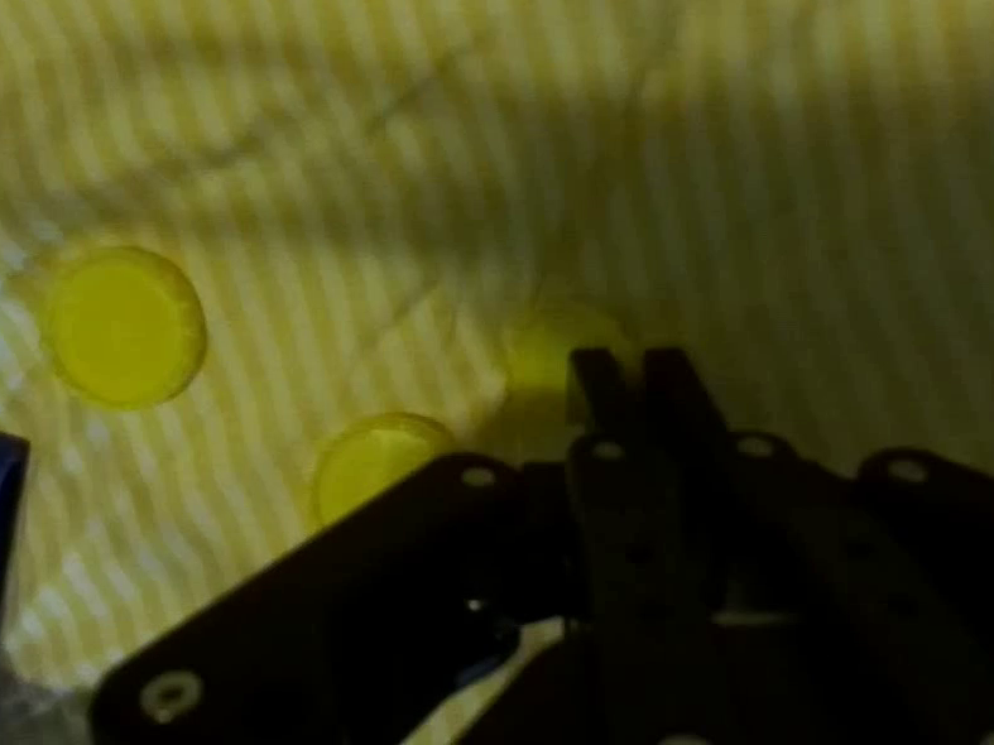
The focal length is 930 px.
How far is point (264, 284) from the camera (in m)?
0.177
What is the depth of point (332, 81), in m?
0.165
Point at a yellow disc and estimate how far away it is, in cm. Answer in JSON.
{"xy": [124, 320], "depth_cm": 18.2}
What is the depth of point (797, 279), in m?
0.156
